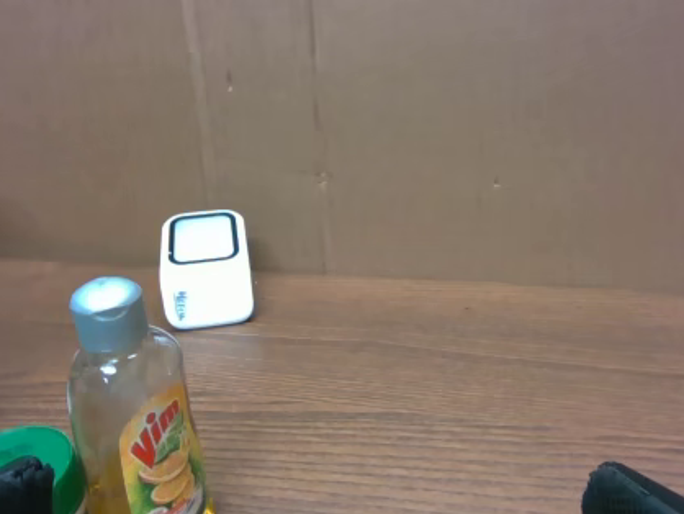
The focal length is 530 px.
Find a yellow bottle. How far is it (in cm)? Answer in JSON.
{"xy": [135, 436], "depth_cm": 24.8}
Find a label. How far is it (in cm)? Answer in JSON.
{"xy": [161, 455], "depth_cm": 26.1}
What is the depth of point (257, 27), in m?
0.55
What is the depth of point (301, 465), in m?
0.36
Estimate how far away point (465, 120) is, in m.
0.54
